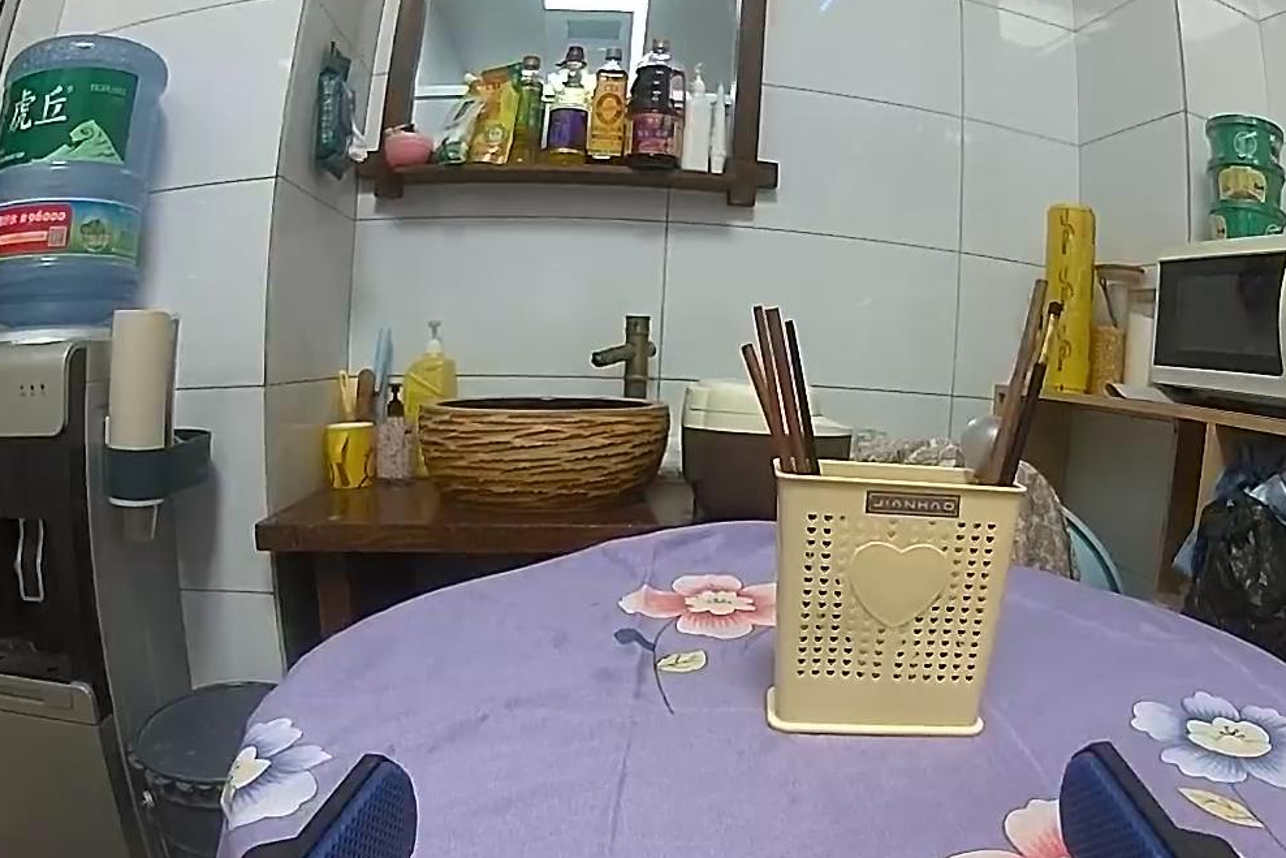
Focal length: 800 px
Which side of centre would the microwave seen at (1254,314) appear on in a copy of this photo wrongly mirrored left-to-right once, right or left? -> Left
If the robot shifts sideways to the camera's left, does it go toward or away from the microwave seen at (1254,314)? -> Away from
